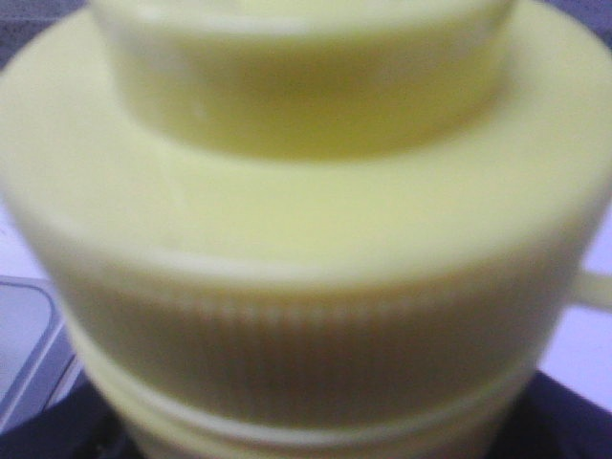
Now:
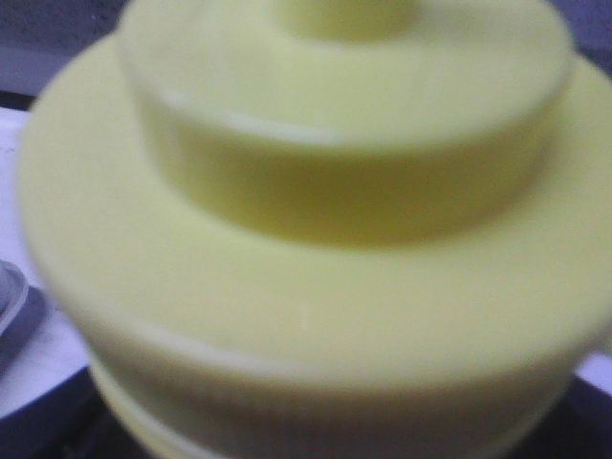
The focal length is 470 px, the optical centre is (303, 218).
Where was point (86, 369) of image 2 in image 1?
on the gripper
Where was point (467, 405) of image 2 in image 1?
on the gripper
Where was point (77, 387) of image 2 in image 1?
on the gripper
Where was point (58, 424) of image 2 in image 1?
on the gripper
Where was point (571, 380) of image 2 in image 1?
on the gripper
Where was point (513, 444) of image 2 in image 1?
on the gripper
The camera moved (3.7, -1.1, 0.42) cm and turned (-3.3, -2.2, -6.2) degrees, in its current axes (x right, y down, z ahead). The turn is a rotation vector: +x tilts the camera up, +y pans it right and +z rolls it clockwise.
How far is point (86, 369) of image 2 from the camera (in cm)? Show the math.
Same point in image 1: it moves with the camera, so can't triangulate
Estimated depth ≈ 8.8 cm
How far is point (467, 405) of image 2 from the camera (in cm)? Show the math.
Same point in image 1: it moves with the camera, so can't triangulate
Estimated depth ≈ 6.8 cm
